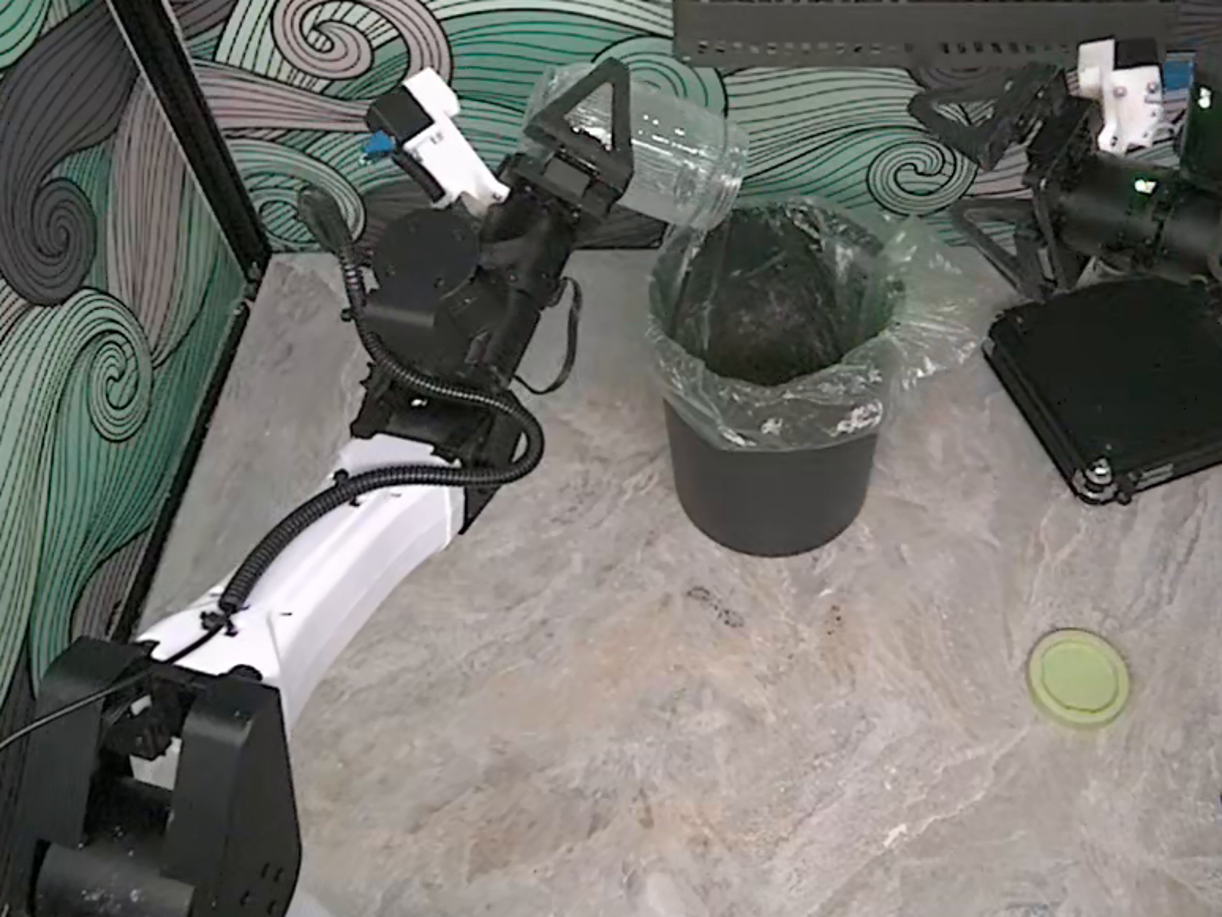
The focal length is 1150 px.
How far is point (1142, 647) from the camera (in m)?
0.948
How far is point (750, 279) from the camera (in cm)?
98.1
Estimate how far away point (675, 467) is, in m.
1.034
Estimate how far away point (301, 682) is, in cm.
48.9
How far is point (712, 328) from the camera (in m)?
1.001
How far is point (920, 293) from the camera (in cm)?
85.3
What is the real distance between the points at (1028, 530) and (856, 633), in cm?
18.9
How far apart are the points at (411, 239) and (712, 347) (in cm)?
44.5
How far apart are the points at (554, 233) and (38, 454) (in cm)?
52.5
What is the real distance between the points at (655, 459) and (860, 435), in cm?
30.7
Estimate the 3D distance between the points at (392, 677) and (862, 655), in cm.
38.2
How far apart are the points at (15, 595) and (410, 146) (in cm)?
52.3
